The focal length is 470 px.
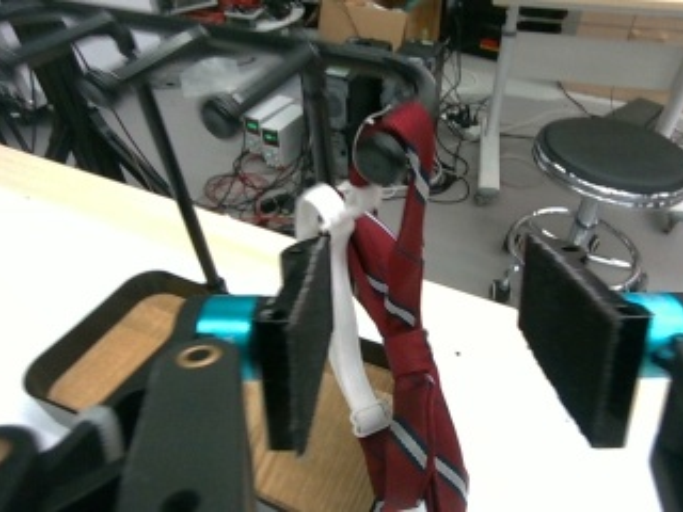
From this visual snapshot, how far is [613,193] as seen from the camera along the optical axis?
815mm

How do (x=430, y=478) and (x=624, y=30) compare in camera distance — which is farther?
(x=624, y=30)

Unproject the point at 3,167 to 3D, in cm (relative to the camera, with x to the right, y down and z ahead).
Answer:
(-34.4, -9.1, 50.0)

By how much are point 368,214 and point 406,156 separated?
1.90 inches

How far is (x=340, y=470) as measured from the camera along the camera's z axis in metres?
0.23

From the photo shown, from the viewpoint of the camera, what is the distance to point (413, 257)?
144 millimetres

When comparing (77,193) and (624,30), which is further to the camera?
(624,30)

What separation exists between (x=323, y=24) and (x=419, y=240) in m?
2.54

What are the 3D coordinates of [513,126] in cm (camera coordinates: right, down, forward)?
(73.9, -55.5, 193.3)

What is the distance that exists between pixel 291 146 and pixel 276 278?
4.582 ft

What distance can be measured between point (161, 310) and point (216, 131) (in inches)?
8.32

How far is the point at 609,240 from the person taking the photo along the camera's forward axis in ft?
4.15

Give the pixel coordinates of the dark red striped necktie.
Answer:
(402, 329)

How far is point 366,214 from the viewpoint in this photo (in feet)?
0.51

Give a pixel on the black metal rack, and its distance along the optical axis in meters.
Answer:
[250, 39], 0.165 meters

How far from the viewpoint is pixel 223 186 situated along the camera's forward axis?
162.9 cm

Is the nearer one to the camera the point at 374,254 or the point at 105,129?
the point at 374,254

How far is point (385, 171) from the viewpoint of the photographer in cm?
11.1

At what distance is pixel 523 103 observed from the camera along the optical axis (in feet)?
6.78
